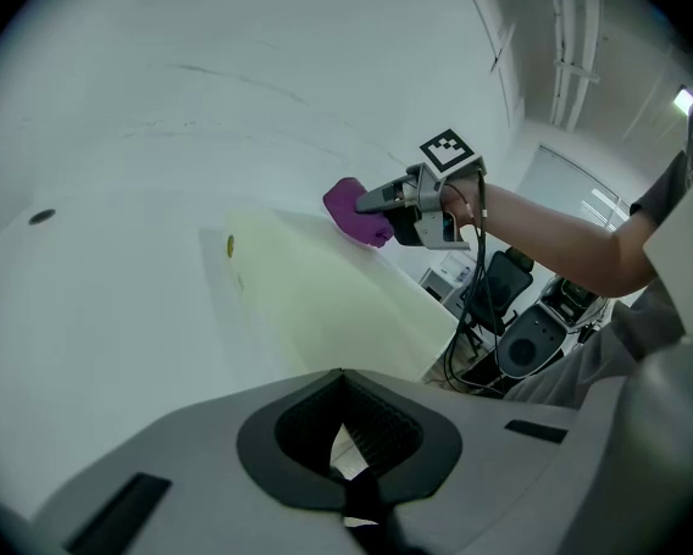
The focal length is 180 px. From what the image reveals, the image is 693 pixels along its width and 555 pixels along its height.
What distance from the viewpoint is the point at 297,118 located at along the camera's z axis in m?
0.43

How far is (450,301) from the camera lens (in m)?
2.26

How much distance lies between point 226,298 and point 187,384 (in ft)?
0.38

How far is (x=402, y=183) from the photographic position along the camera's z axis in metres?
0.24

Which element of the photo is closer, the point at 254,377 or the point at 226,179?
the point at 254,377

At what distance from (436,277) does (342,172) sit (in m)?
2.05

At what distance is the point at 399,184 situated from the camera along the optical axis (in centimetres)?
24.5

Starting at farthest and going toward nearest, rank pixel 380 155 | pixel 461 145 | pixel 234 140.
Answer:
pixel 380 155, pixel 234 140, pixel 461 145

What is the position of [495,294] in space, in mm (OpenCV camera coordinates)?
(1820, 193, 1898)

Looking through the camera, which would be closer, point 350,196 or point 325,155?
point 350,196

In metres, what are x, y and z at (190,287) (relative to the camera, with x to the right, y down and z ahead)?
(-0.200, 0.011, 0.194)

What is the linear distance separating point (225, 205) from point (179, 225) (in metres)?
0.16

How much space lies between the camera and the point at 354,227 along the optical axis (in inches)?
11.84

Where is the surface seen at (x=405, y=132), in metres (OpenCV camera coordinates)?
(0.269, -0.657, 0.696)

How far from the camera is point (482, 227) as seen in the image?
200 mm

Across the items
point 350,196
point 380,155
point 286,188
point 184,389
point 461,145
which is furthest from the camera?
point 380,155

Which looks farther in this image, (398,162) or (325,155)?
(398,162)

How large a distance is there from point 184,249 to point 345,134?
0.61 meters

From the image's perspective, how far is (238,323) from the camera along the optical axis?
19.4 centimetres

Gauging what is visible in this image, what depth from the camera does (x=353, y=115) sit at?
20.51 inches

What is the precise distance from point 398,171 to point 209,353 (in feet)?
3.23

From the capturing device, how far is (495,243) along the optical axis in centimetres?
207.1

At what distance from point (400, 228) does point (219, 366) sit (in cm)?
30.8
